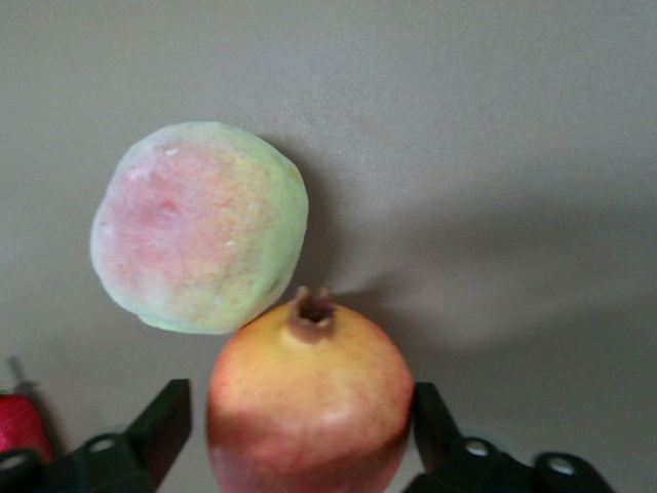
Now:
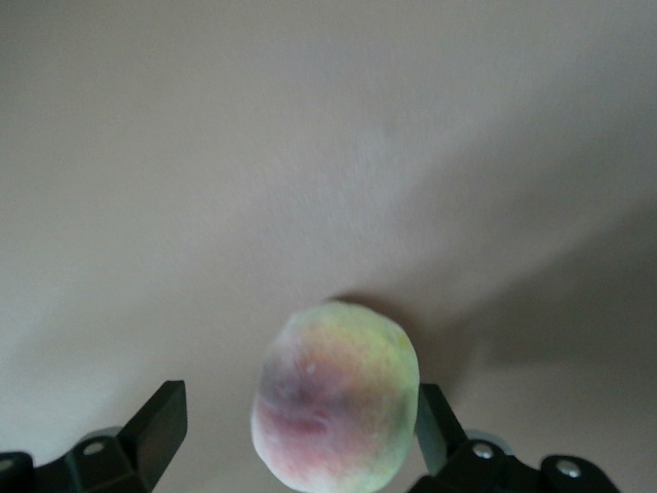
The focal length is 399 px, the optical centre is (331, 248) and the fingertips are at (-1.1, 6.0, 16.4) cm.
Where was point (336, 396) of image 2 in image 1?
[193, 187]
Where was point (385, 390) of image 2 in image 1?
[255, 198]
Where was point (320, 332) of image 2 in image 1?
[198, 129]
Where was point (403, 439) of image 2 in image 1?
[266, 265]
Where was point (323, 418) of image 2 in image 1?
[172, 210]
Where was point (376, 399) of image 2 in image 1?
[241, 201]
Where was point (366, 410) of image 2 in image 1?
[226, 210]
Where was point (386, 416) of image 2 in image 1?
[249, 225]
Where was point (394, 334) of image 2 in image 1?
[286, 164]
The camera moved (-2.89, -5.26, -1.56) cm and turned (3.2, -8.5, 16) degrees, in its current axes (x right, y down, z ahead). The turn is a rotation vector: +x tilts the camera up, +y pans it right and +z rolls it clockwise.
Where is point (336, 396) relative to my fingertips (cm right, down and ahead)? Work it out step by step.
In image 1: (193, 187)
Lens distortion: small
With the camera's turn undone = (193, 187) rotated by (-3.2, 8.5, -16) degrees = (248, 242)
Parallax in y = 242 − 396 = -154 px
Pixels from centre = 242 − 248 = -6 px
Depth = (focal length × move down − pixels from centre × move ahead) ÷ parallax = (399 × (-5.26) − (-6) × (-1.56)) ÷ (-154) = (-2098.74 − 9.36) ÷ (-154) = -2108.1 ÷ (-154) = 13.7 cm
Right of the camera = (x − centre x) × depth ÷ focal length = (336 − 331) × 13.7 ÷ 399 = 0.2 cm
Down from the camera = (y − centre y) × depth ÷ focal length = (396 − 248) × 13.7 ÷ 399 = 5.1 cm
From the fingertips = (right, down, depth) − fingertips = (0.2, 5.1, 13.7) − (-1.1, 6.0, 16.4) = (1.3, -0.9, -2.7) cm
If I closed now, would that point be between the fingertips? maybe
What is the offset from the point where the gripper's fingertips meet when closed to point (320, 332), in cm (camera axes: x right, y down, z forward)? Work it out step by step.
In image 1: (198, 129)
Lens distortion: small
With the camera's turn undone = (198, 129) rotated by (-3.2, 8.5, -16) degrees = (239, 188)
Parallax in y = 188 − 332 = -144 px
Pixels from centre = 188 − 248 = -60 px
Depth = (focal length × move down − pixels from centre × move ahead) ÷ parallax = (399 × (-5.26) − (-60) × (-1.56)) ÷ (-144) = (-2098.74 − 93.6) ÷ (-144) = -2192.34 ÷ (-144) = 15.2 cm
Right of the camera = (x − centre x) × depth ÷ focal length = (320 − 331) × 15.2 ÷ 399 = -0.4 cm
Down from the camera = (y − centre y) × depth ÷ focal length = (332 − 248) × 15.2 ÷ 399 = 3.2 cm
From the fingertips = (right, down, depth) − fingertips = (-0.4, 3.2, 15.2) − (-1.1, 6.0, 16.4) = (0.7, -2.8, -1.2) cm
If I closed now, would that point be between the fingertips? no
